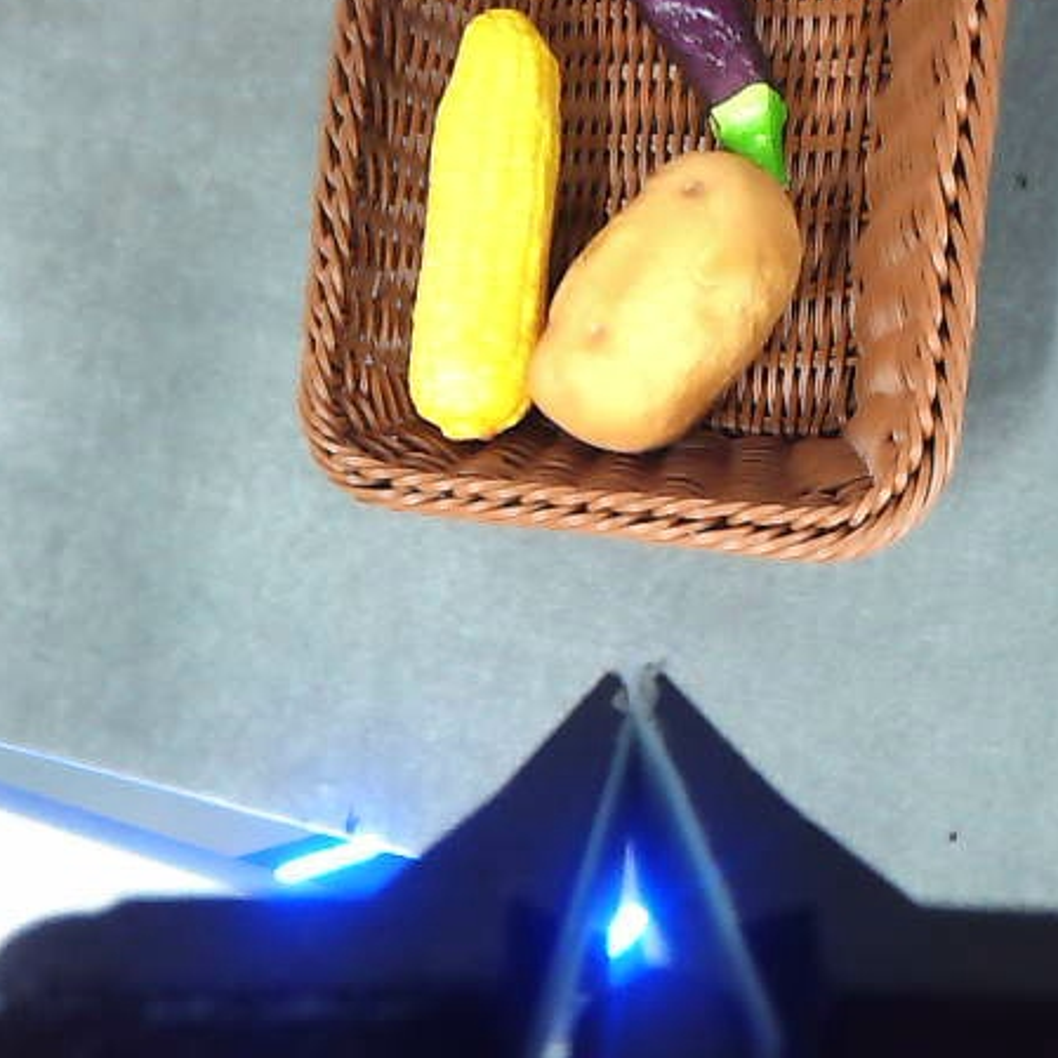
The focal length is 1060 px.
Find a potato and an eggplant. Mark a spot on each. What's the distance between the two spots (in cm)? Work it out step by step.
Potato: pixel (665, 302), depth: about 28.4 cm
Eggplant: pixel (689, 24), depth: about 31.0 cm
Offset in the image plane: about 8.6 cm
Depth offset = 31.0 - 28.4 = 2.6 cm
Total distance = sqrt(offset in the image plane^2 + depth offset^2) = sqrt(8.6^2 + 2.6^2) = 9.0 cm
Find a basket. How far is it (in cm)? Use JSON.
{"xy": [894, 281], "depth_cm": 29.6}
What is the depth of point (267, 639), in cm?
39.8
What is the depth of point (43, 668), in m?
0.427
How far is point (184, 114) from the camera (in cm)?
41.5
